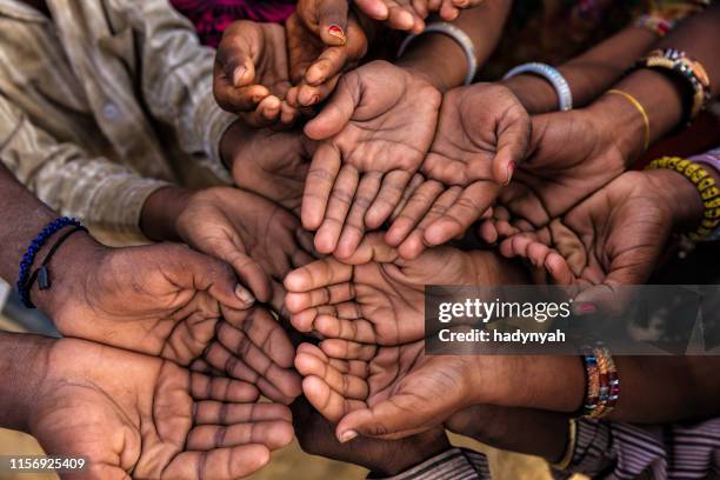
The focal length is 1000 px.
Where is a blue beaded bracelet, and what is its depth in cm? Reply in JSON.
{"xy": [34, 251], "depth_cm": 61.8}
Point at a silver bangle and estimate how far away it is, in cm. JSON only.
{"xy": [458, 39], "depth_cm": 74.6}
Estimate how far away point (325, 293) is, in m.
0.61
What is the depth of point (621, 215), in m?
0.64
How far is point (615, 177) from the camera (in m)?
0.67
